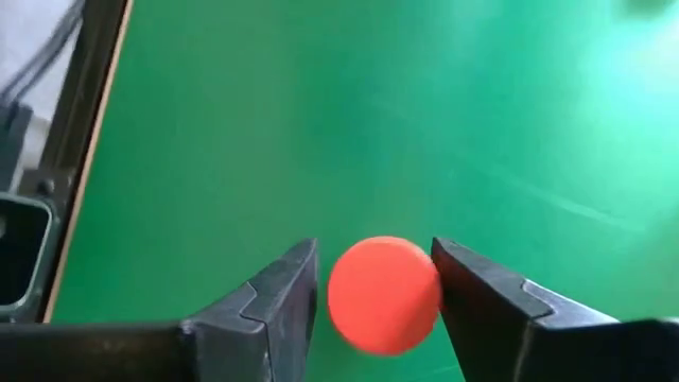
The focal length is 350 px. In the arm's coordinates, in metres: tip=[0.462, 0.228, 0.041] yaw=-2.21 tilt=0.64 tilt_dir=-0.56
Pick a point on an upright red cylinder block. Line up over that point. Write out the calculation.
Upright red cylinder block: at (383, 294)
Going straight down, the gripper lands at: (380, 250)
Error right in the picture ~ 0.000 m
Error up in the picture ~ -0.013 m
Picture right, in the arm's axes = (cos(yaw), sin(yaw)) = (cos(-2.21), sin(-2.21)) = (-0.597, -0.803)
Picture up, in the arm's axes = (-sin(yaw), cos(yaw)) = (0.803, -0.597)
Move = error right * picture right + error up * picture up = 0.000 * (-0.597, -0.803) + (-0.013) * (0.803, -0.597) = (-0.010, 0.008) m
Goal = tip + move = (0.462, 0.228) + (-0.010, 0.008) = (0.452, 0.236) m
Length of the move = sqrt((-0.010)**2 + 0.008**2) = 0.013 m
Lined up to begin with (within 0.02 m)? 0.013 < 0.02, so yes
